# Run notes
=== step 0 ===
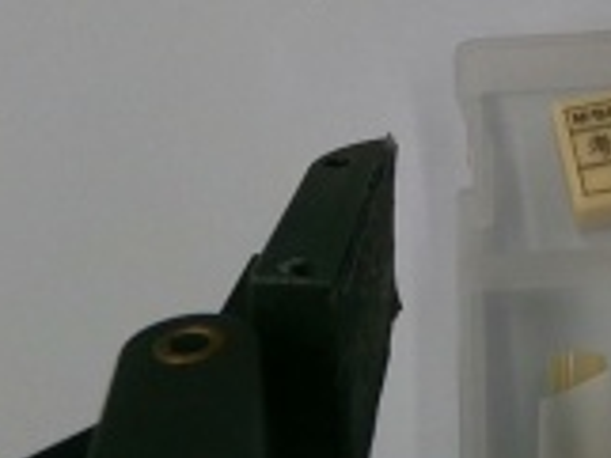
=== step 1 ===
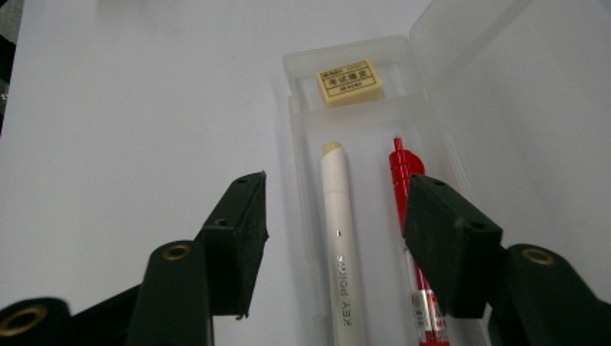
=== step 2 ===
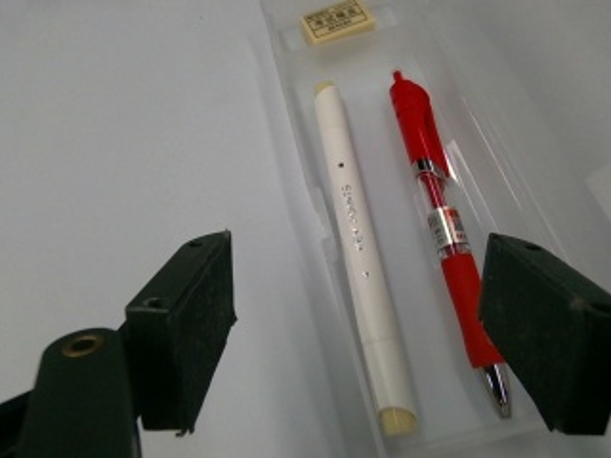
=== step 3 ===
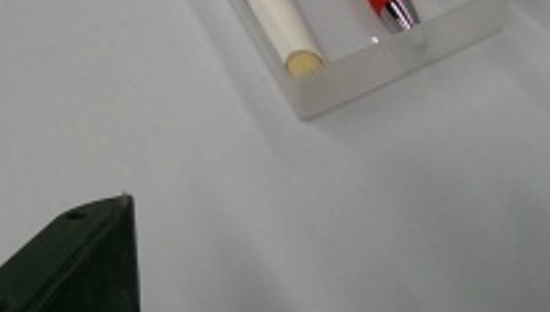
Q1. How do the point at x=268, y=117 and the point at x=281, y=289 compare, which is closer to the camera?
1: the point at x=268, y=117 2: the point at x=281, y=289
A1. 2

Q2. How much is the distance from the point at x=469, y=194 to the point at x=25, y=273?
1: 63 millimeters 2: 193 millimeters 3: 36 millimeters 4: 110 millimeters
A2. 4

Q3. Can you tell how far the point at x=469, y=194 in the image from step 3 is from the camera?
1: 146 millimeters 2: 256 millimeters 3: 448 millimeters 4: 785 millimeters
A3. 1

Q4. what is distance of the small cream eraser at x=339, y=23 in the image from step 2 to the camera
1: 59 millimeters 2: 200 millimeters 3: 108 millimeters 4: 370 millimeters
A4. 2

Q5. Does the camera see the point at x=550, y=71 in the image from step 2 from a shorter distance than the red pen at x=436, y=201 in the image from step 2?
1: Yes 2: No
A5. 2

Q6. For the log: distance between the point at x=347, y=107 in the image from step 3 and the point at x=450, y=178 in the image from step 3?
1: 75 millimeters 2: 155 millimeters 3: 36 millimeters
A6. 3

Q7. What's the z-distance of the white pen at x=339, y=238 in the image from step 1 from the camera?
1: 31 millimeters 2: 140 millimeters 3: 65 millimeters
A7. 2

